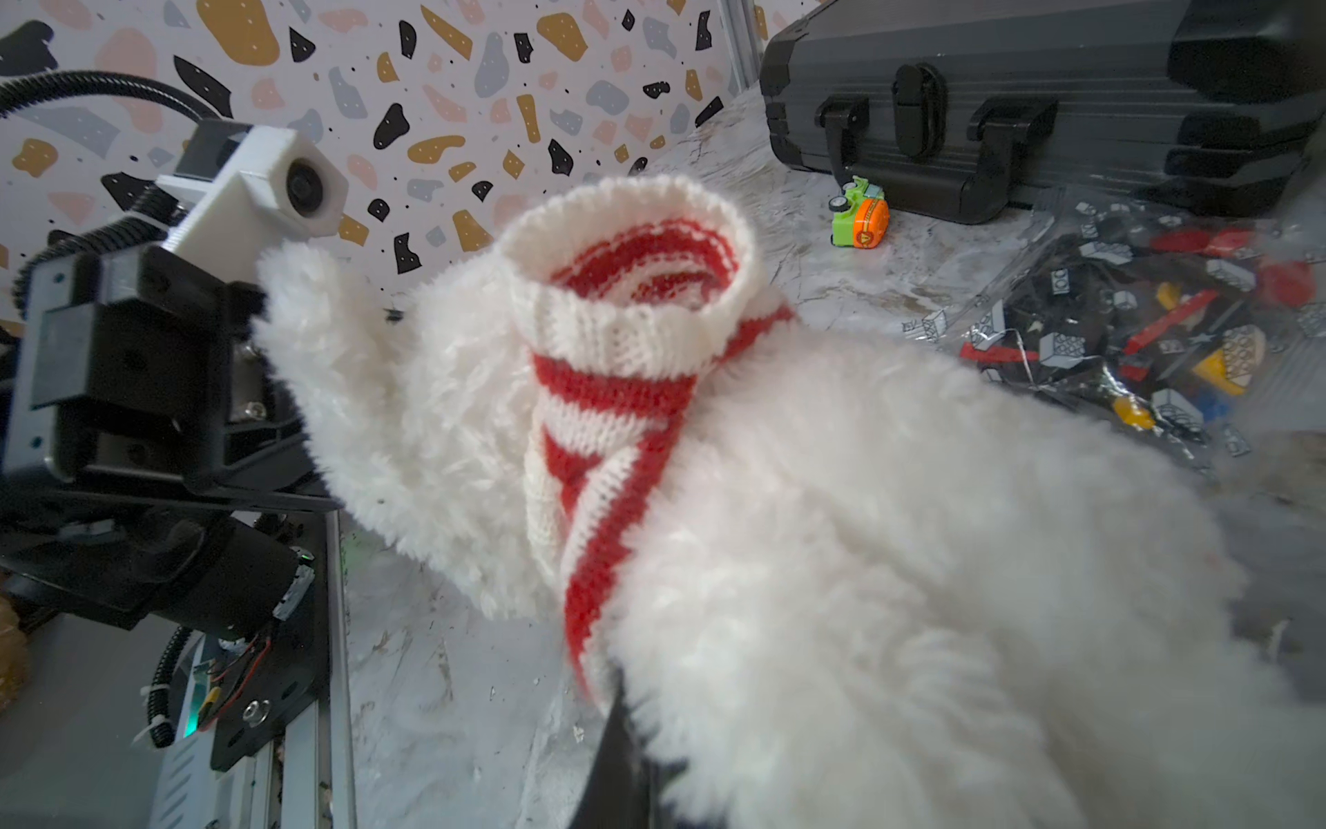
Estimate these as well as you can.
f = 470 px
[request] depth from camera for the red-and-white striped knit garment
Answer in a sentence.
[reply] The red-and-white striped knit garment lies at roughly 66 millimetres from the camera.
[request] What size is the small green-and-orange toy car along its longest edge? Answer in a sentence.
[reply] Physically, the small green-and-orange toy car is about 51 millimetres in length.
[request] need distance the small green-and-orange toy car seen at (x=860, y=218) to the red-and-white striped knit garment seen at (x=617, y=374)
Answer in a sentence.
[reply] The distance of the small green-and-orange toy car from the red-and-white striped knit garment is about 315 millimetres.
